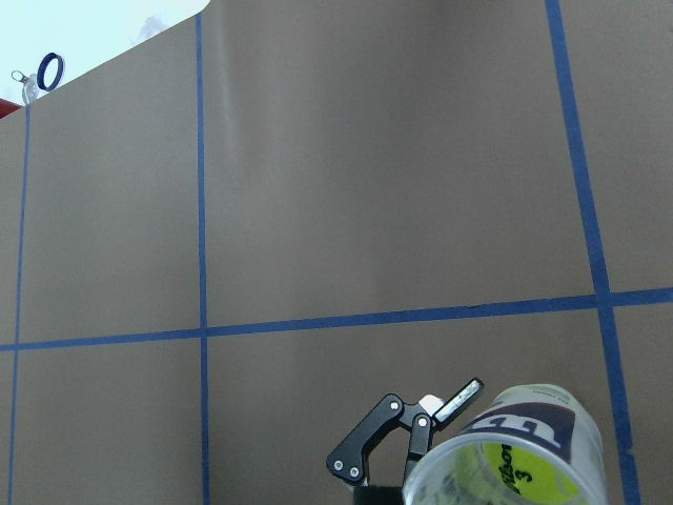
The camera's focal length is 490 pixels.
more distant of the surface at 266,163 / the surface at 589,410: surface at 266,163
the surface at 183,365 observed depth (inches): 22.0
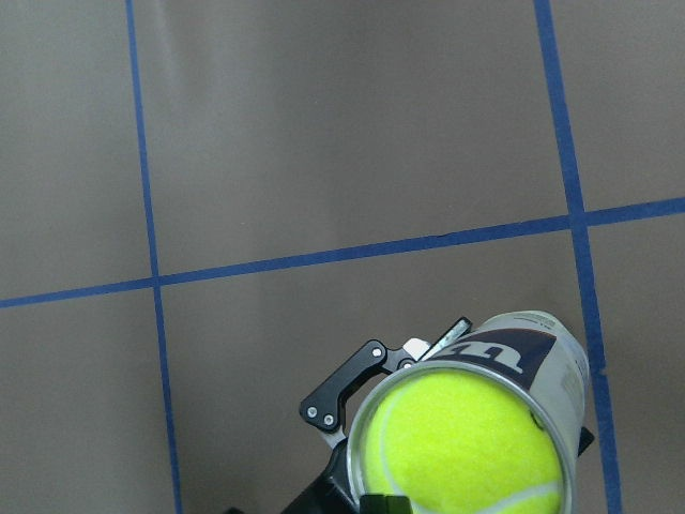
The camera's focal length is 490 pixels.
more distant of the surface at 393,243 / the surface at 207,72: surface at 207,72
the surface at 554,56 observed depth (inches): 13.4
